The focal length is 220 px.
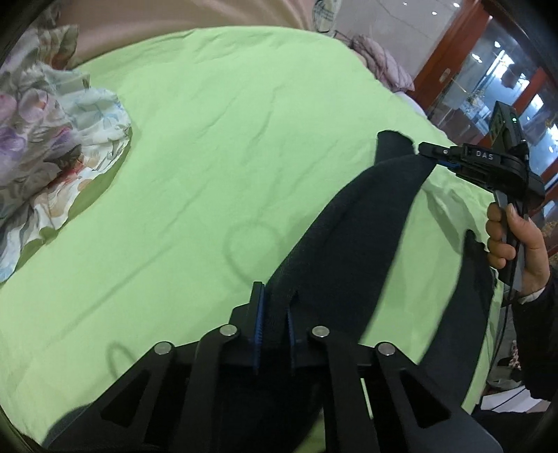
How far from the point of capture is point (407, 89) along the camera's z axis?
3.211 feet

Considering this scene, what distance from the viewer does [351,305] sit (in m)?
0.14

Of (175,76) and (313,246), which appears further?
(175,76)

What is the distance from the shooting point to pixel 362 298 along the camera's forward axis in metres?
0.14

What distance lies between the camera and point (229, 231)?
0.14m

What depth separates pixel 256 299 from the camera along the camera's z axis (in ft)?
0.32

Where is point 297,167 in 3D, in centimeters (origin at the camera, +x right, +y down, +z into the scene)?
(2.0, -5.7, 17.9)

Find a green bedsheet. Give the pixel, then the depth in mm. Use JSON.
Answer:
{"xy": [227, 157], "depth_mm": 163}

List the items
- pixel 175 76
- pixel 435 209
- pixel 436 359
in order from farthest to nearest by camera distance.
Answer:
pixel 435 209, pixel 175 76, pixel 436 359

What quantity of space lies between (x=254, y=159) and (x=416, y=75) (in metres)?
1.76

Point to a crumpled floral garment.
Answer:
[45,150]

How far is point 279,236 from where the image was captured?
0.15 metres

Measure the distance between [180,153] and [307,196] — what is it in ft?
0.36

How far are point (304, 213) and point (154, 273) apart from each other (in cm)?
11.5

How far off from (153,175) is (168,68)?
153mm

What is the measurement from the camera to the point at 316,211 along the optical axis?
16.6cm

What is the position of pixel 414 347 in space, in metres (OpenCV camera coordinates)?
(0.121, 0.098, 0.137)

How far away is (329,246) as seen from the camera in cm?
14.2

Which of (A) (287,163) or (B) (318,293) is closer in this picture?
(B) (318,293)
